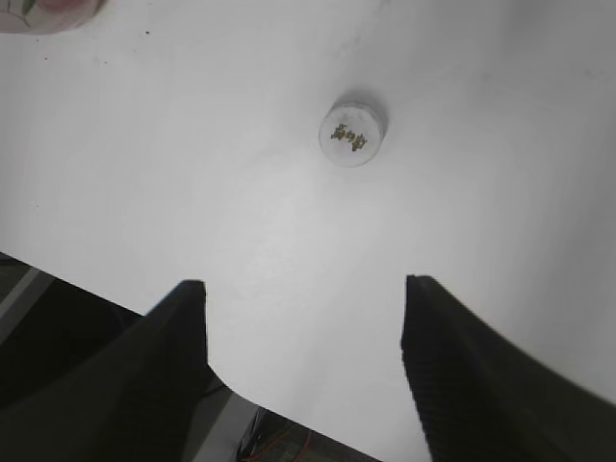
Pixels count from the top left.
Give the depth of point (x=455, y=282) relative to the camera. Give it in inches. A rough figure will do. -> Approx. 9 in.
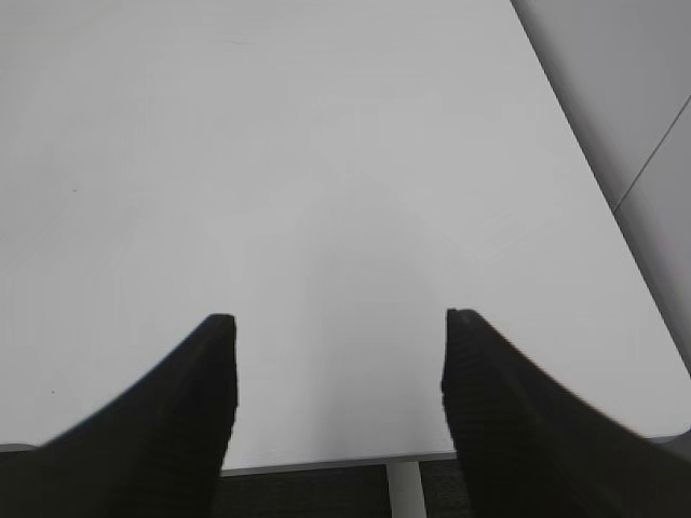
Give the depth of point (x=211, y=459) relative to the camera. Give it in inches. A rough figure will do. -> Approx. 4 in.
